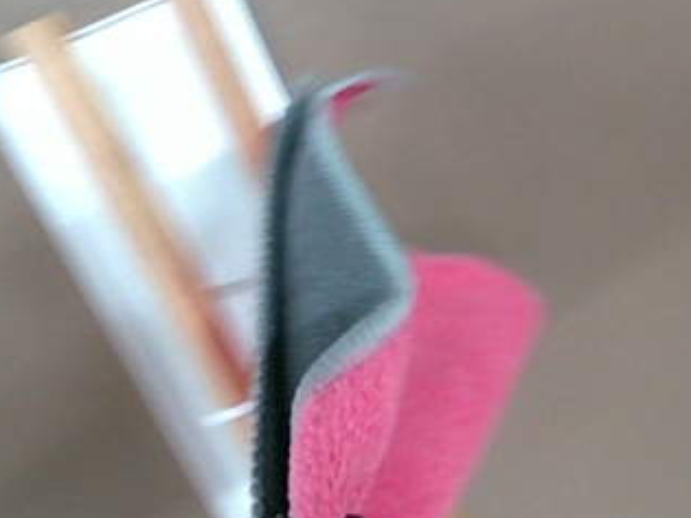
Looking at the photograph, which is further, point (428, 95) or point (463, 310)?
point (428, 95)

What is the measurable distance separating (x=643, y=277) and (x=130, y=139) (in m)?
0.263

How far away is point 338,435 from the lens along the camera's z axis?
0.525 ft

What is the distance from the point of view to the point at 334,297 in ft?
0.607

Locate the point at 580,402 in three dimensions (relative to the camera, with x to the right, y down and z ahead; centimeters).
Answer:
(12.2, 7.5, 44.0)

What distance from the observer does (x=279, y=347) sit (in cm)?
18.4

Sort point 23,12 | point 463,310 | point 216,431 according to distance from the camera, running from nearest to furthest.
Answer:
point 463,310 → point 23,12 → point 216,431

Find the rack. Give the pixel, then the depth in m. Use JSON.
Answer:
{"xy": [134, 178], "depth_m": 0.318}

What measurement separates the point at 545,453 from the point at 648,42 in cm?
21.3

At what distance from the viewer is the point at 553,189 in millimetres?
409

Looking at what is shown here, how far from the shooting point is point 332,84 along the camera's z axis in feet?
1.193

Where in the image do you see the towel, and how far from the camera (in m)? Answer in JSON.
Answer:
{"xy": [398, 365], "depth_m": 0.179}

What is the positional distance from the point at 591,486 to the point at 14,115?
0.338 metres

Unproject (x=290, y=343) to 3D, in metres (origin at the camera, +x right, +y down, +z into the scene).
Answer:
(-0.011, 0.018, 0.180)

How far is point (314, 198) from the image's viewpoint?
21.0 centimetres

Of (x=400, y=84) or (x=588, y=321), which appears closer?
(x=400, y=84)

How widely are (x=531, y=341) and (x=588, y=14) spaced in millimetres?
160

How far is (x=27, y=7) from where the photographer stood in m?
0.330

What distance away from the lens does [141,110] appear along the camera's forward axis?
0.348m
